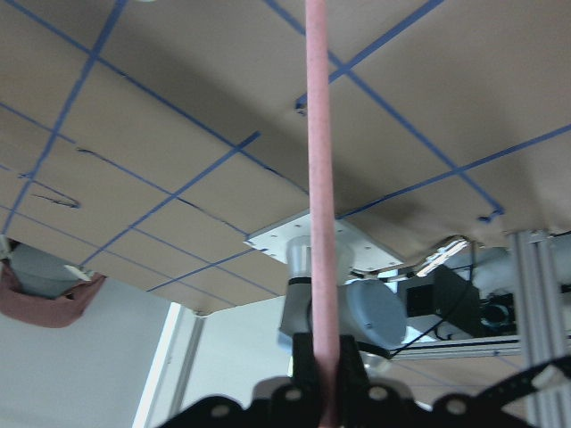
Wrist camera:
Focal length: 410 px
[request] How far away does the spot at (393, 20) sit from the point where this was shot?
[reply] 46cm
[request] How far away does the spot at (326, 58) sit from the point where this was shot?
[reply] 17cm
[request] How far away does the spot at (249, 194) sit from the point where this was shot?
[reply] 80cm
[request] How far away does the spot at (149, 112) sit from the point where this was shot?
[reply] 65cm
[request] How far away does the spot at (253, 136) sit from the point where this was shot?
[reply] 65cm
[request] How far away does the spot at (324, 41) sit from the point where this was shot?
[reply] 17cm
